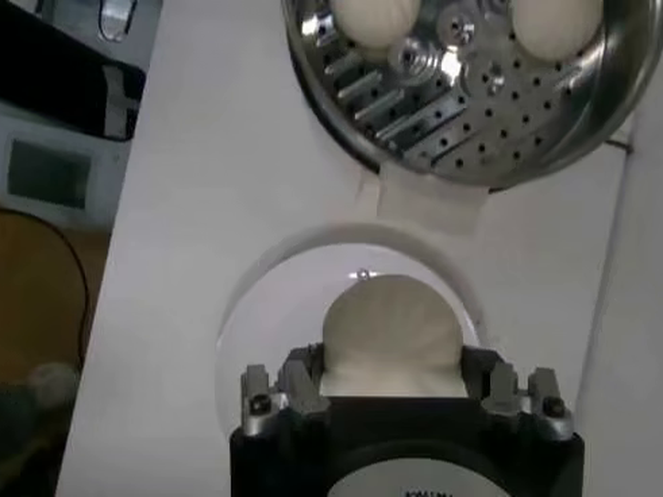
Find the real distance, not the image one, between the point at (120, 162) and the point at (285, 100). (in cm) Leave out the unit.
66.6

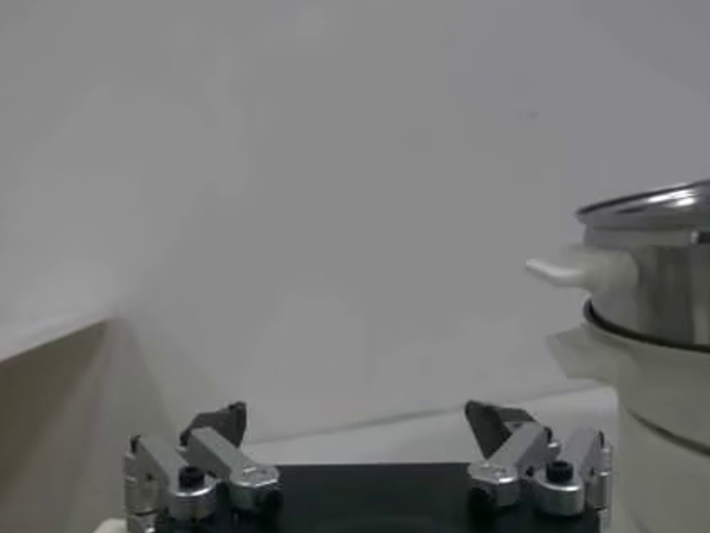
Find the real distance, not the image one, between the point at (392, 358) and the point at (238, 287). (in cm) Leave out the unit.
20.3

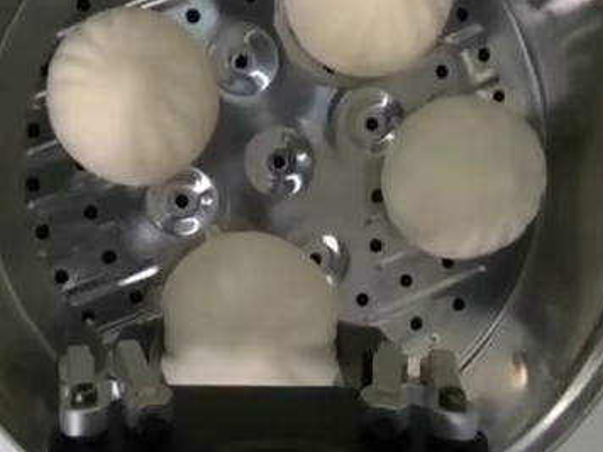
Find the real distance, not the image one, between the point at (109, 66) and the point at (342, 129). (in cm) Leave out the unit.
12.1

